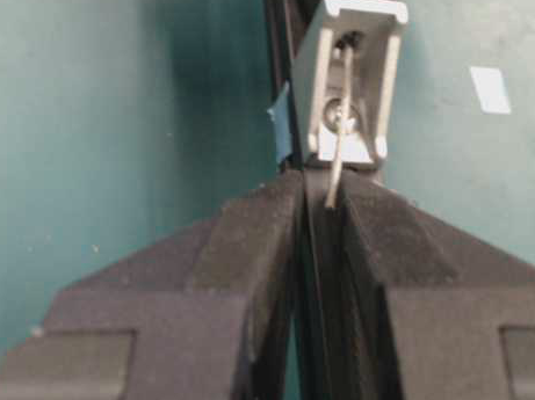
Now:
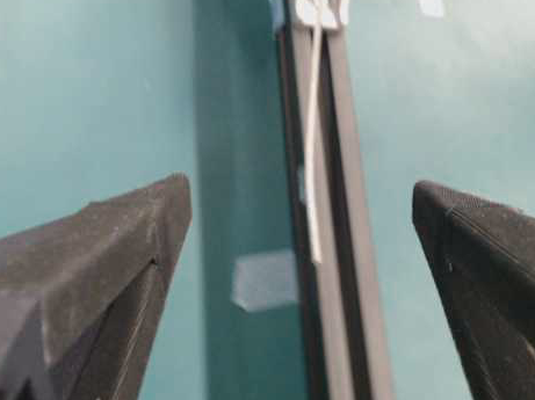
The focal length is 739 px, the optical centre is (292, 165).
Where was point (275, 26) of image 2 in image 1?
[279, 156]
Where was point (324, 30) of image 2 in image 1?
[350, 164]
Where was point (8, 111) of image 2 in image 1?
out of view
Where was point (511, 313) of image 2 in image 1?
on the gripper
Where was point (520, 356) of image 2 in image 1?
on the gripper
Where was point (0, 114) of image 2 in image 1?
out of view
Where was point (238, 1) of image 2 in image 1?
[232, 112]
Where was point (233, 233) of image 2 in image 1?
out of view
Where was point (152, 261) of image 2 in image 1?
on the gripper
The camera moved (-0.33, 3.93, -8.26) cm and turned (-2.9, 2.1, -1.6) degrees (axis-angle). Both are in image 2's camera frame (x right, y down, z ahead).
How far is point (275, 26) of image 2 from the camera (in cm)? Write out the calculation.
Match in image 1: (279, 156)
Lens distortion: small
With the camera's turn undone = (279, 156) rotated by (2.9, -2.1, 1.6) degrees = (253, 118)
Shift in y = 118 - 26 = 92 px
Pixels from centre = 118 - 165 = -47 px
Depth = (focal length × move down - pixels from centre × move ahead) / shift = (739 × 3.93 - (-47) × (-8.26)) / 92 = (2904.27 - 388.22) / 92 = 2516.05 / 92 = 27.3 cm
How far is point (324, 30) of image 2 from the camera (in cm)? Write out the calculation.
Match in image 1: (350, 164)
Lens distortion: small
With the camera's turn undone = (350, 164) rotated by (2.9, -2.1, 1.6) degrees = (323, 128)
Shift in y = 128 - 30 = 98 px
Pixels from centre = 128 - 165 = -37 px
Depth = (focal length × move down - pixels from centre × move ahead) / shift = (739 × 3.93 - (-37) × (-8.26)) / 98 = (2904.27 - 305.62) / 98 = 2598.65 / 98 = 26.5 cm
